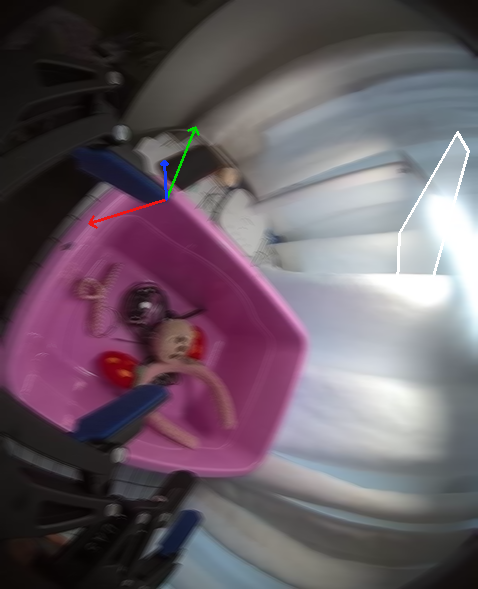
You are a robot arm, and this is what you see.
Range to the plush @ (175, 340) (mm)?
Roughly 325 millimeters.
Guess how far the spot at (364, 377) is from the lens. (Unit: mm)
Roughly 284 millimeters.
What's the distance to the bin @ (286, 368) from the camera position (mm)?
Roughly 354 millimeters.
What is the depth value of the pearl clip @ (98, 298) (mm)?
Roughly 286 millimeters.
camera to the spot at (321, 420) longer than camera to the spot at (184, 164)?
Nope.
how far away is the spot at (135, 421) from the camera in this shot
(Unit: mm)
Roughly 74 millimeters.
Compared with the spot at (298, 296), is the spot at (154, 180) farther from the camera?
Nope.
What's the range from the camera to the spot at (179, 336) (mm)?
Roughly 328 millimeters.
